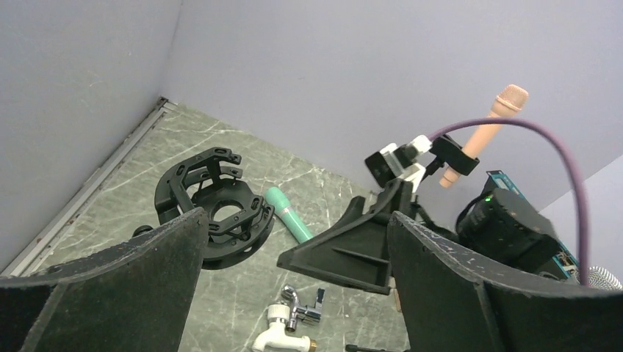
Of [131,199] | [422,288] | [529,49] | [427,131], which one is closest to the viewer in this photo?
[422,288]

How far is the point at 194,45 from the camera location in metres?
0.766

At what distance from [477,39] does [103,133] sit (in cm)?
81.2

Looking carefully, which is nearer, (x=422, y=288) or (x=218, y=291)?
(x=422, y=288)

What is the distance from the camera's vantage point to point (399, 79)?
0.787 meters

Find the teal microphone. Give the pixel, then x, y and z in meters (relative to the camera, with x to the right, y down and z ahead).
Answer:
(288, 213), at (-0.050, 0.080, 0.708)

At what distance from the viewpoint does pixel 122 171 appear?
2.025ft

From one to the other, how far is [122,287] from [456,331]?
86 millimetres

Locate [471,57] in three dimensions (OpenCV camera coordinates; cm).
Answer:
(37.9, -28.5, 74.2)

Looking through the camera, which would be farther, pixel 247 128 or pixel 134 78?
pixel 247 128

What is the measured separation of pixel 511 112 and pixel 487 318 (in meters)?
0.626

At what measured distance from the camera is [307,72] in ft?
2.595

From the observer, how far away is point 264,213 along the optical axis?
26.7cm

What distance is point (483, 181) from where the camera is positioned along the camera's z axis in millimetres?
966

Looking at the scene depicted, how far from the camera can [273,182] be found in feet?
2.651

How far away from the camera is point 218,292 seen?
0.542 m

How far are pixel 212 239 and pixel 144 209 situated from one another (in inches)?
15.95

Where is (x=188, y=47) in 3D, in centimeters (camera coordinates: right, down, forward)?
(-29.9, -32.0, 77.1)
